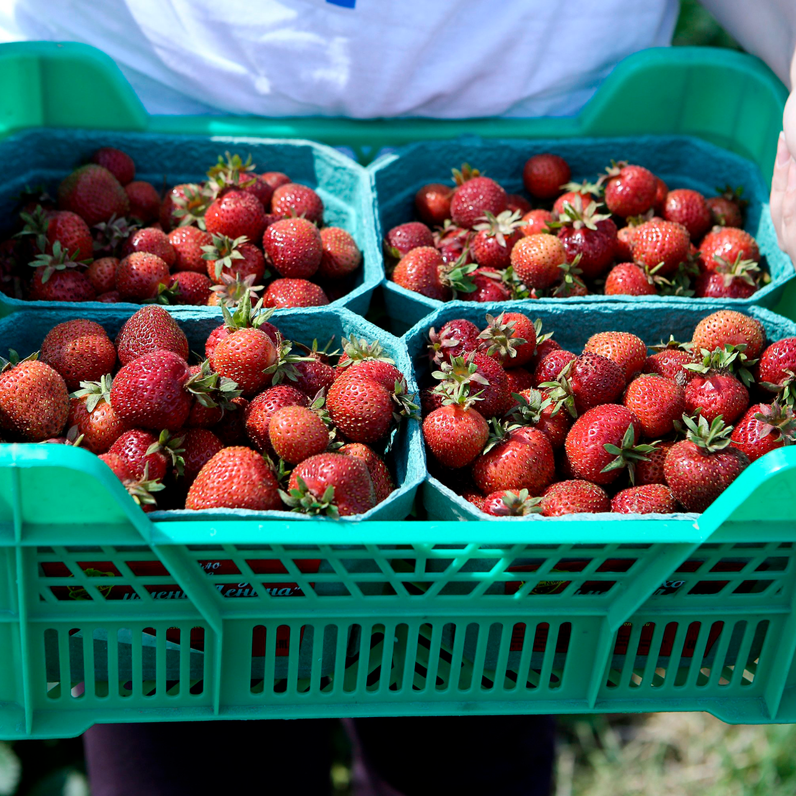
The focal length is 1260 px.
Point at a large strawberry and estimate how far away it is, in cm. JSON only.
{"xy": [236, 483], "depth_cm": 50.3}
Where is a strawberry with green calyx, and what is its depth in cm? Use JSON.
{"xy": [703, 463], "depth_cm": 53.4}
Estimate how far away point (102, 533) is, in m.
0.458
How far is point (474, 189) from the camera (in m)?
0.698
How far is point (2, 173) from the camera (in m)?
0.688
